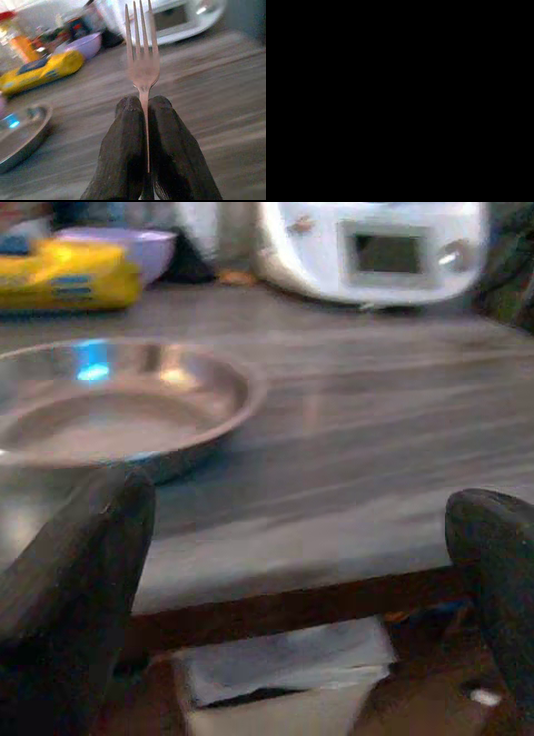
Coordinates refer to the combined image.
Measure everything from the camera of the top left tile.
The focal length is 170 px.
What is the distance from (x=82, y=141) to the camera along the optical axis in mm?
241

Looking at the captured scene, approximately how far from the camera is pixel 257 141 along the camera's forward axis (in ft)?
0.511

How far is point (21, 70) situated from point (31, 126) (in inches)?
11.90

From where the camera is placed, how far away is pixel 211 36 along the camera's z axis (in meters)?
0.413

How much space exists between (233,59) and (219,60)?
2.1 centimetres

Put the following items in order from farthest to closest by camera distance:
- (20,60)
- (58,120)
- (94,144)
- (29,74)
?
1. (20,60)
2. (29,74)
3. (58,120)
4. (94,144)

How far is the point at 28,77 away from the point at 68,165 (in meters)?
0.382

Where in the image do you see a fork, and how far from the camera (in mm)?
(143,58), 117 mm

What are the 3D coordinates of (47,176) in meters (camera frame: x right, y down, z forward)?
(-0.106, 0.097, 0.207)

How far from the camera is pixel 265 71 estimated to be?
9.32 inches

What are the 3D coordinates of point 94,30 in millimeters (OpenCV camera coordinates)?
(-156, -275, 692)

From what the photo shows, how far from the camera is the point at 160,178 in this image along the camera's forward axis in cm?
6.6

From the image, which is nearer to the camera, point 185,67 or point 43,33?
point 185,67

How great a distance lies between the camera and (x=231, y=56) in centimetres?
30.2

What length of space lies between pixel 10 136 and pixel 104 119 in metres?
0.186

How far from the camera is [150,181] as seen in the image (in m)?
0.072

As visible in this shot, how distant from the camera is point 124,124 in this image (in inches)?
2.60

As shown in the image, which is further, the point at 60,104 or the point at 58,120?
the point at 60,104
